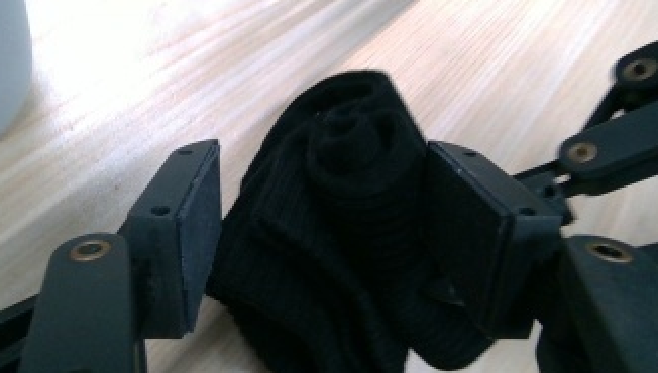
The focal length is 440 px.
measured depth of the rolled black sock located at [340, 236] (cm): 11.2
how much farther the point at [473, 188] is than the point at [126, 355] (cm): 3.2
the rolled black sock located at [340, 236] to the point at [473, 188] dist (cm): 4.3
the point at [325, 162] depth estimate (cm): 9.5
the point at [471, 51] camera depth (cm): 21.0
est. distance the point at [114, 113] to the point at [107, 89] (cm): 0.8
the point at [630, 83] range from camera (cm): 11.1
